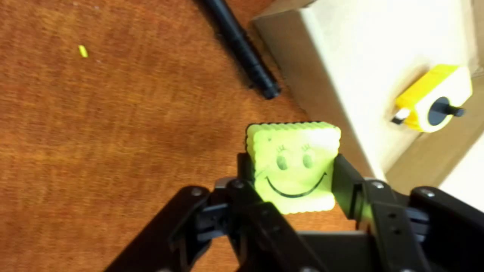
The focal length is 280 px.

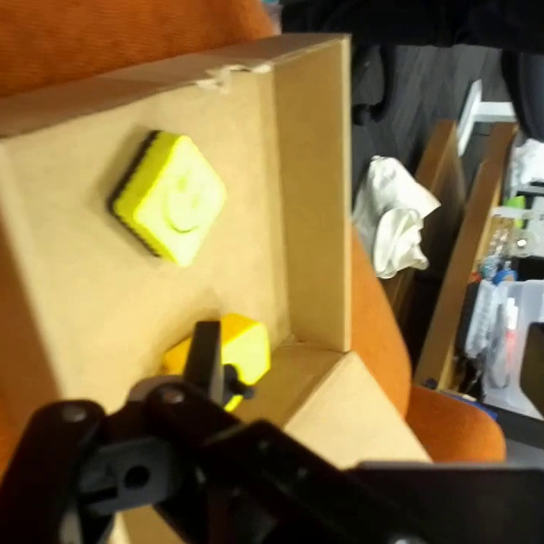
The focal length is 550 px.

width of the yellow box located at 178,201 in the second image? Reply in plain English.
I'd estimate 2.1 inches.
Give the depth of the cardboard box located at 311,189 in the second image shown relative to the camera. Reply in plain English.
I'd say 15.2 inches.
